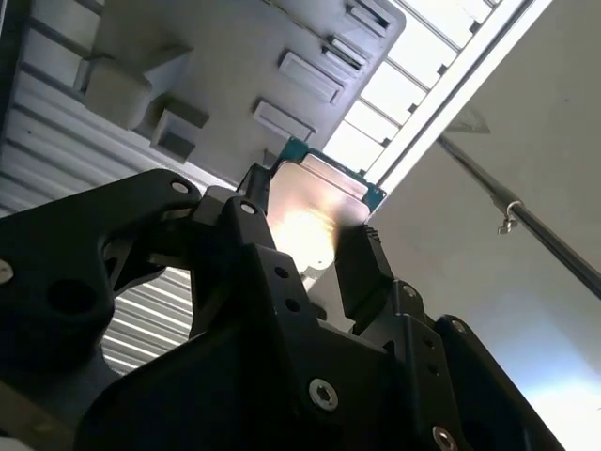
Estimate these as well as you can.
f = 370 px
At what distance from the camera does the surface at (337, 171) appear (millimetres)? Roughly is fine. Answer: 138 millimetres.
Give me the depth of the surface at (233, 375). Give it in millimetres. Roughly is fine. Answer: 68 millimetres.
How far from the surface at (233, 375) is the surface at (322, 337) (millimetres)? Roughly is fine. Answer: 19 millimetres.
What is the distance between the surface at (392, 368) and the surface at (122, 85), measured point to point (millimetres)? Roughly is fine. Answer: 196 millimetres.
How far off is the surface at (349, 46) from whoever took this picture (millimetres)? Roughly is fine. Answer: 314 millimetres.
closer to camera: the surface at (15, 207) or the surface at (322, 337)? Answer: The surface at (322, 337).
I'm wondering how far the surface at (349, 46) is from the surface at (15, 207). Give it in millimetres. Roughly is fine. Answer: 382 millimetres.
